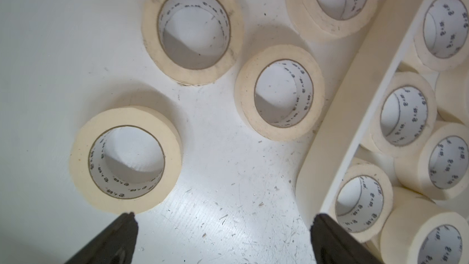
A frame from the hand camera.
How far does the hand need to go straight ahead to be even with the top roll at 445,38? Measure in centimeters. Roughly is fine.
Answer: 25 cm
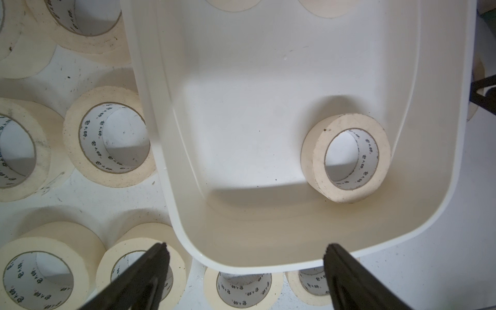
How far does the hand need to go straight ahead to be even with the cream art tape roll at 348,190? Measure in centimeters. Roughly is fine.
Answer: 13 cm
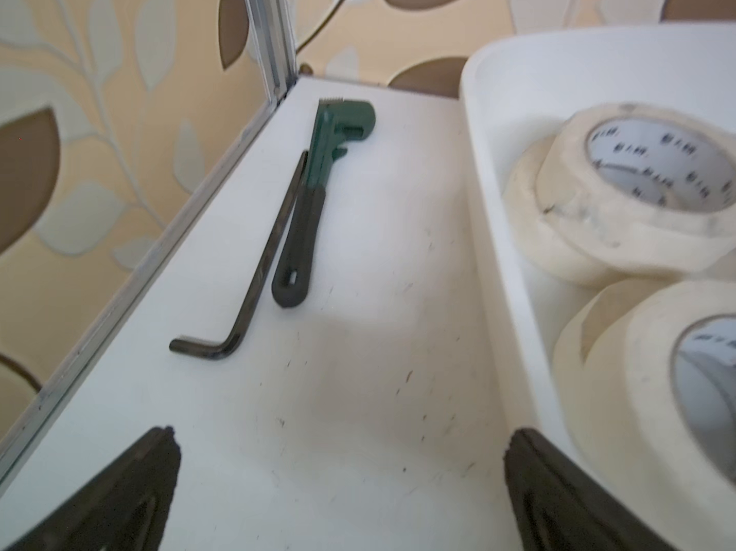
How far does the hand need to go straight ahead to be even with the hex key? Measure in centimeters. Roughly is fine.
Answer: 12 cm
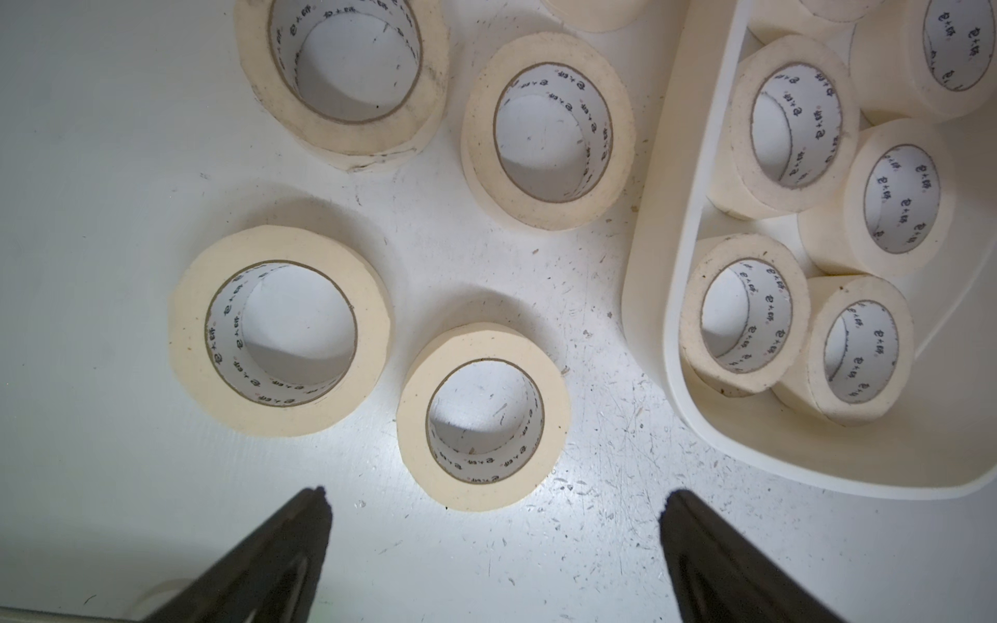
How far does the hand need to go straight ahead to be even with the cream art tape roll at 265,405? Measure in centimeters. Roughly is fine.
Answer: 9 cm
